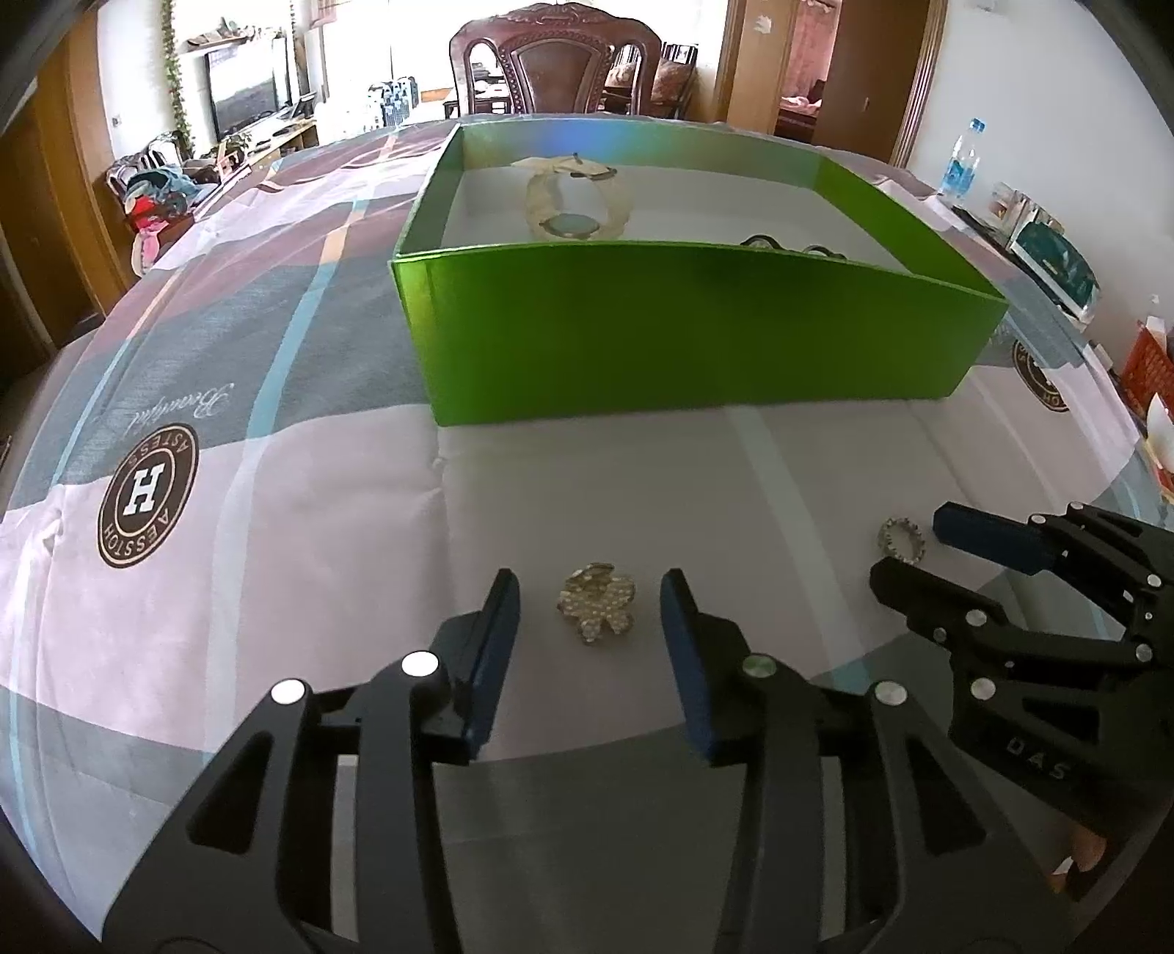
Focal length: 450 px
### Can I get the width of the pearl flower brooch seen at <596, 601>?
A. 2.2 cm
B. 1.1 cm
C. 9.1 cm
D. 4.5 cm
A. 2.2 cm

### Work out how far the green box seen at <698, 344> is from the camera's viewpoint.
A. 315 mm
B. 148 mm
B. 148 mm

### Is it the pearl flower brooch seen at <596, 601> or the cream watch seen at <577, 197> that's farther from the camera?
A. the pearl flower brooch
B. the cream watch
B. the cream watch

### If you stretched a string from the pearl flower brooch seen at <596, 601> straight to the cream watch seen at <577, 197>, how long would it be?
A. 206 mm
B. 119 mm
A. 206 mm

